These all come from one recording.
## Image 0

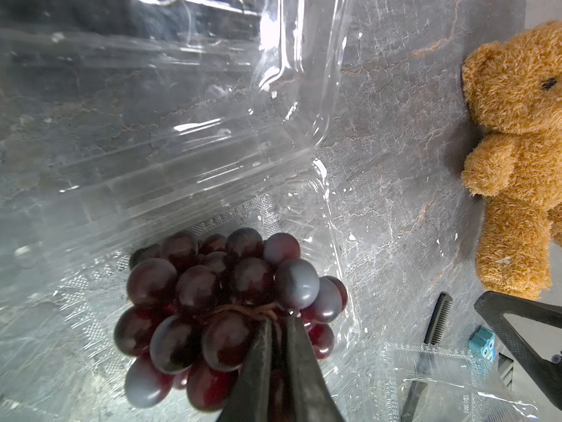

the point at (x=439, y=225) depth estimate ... 31.1 centimeters
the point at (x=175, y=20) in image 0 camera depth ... 13.8 centimeters
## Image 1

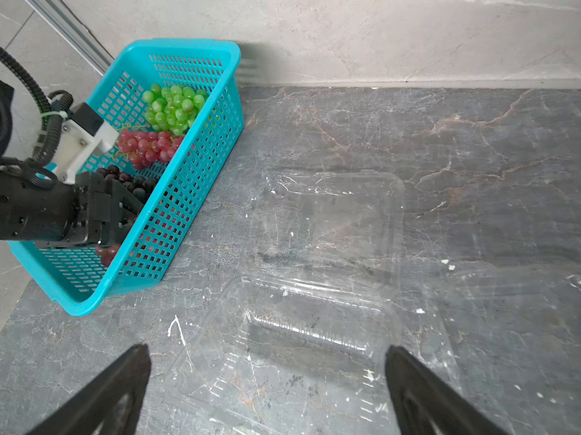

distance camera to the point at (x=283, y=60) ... 38.8 centimeters
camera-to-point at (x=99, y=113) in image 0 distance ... 12.7 centimeters
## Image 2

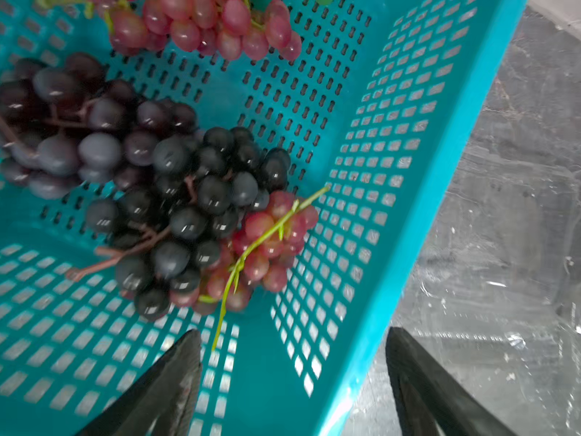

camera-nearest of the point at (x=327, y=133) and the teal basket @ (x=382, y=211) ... the teal basket @ (x=382, y=211)
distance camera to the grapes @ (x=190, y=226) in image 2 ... 12.9 centimeters
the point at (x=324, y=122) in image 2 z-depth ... 20.8 centimeters
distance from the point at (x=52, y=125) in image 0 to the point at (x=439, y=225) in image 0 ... 38.3 centimeters
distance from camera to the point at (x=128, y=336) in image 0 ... 10.4 centimeters
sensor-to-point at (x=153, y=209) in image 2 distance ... 14.4 centimeters
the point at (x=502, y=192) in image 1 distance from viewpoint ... 27.1 centimeters
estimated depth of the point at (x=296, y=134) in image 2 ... 20.7 centimeters
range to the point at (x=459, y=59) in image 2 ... 12.4 centimeters
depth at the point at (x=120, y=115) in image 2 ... 13.1 centimeters
